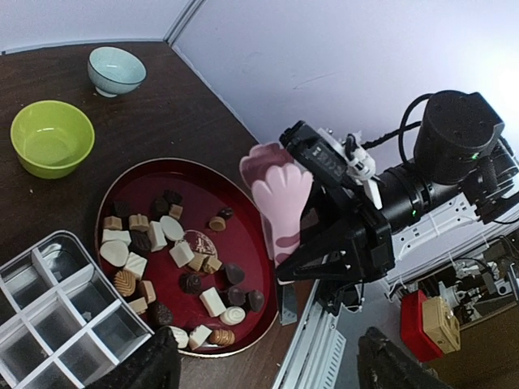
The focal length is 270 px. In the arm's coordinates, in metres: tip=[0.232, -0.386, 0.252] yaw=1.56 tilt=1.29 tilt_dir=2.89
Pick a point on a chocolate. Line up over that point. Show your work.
Chocolate: pixel (190, 281)
Going straight down, the gripper lands at: (125, 372)
Error right in the picture ≈ 0.052 m
Error up in the picture ≈ 0.132 m
Picture right, in the arm's axes = (cos(yaw), sin(yaw)) = (cos(1.56), sin(1.56)) = (0.011, 1.000)
Picture up, in the arm's axes = (-sin(yaw), cos(yaw)) = (-1.000, 0.011)
Move = error right · picture right + error up · picture up = 0.052 · (0.011, 1.000) + 0.132 · (-1.000, 0.011) = (-0.131, 0.053) m
Target = tip + move = (0.232, -0.386) + (-0.131, 0.053) = (0.101, -0.333) m
Distance to move = √((-0.131)² + 0.053²) = 0.141 m
Lined up already (within 0.02 m)? 0.141 ≥ 0.02, so no
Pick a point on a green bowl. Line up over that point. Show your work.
Green bowl: pixel (53, 135)
Going straight down, the gripper lands at: (125, 372)
Error right in the picture ≈ -0.207 m
Error up in the picture ≈ 0.236 m
Picture right, in the arm's axes = (cos(yaw), sin(yaw)) = (cos(1.56), sin(1.56)) = (0.011, 1.000)
Picture up, in the arm's axes = (-sin(yaw), cos(yaw)) = (-1.000, 0.011)
Move = error right · picture right + error up · picture up = -0.207 · (0.011, 1.000) + 0.236 · (-1.000, 0.011) = (-0.238, -0.204) m
Target = tip + move = (0.232, -0.386) + (-0.238, -0.204) = (-0.006, -0.590) m
Distance to move = √((-0.238)² + (-0.204)²) = 0.313 m
Lined up already (within 0.02 m)? 0.313 ≥ 0.02, so no
